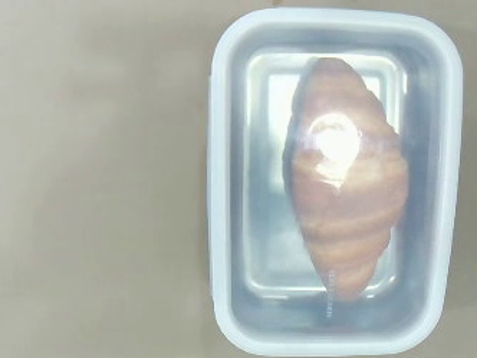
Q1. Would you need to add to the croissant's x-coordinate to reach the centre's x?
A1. no

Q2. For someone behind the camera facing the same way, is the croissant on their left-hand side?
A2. no

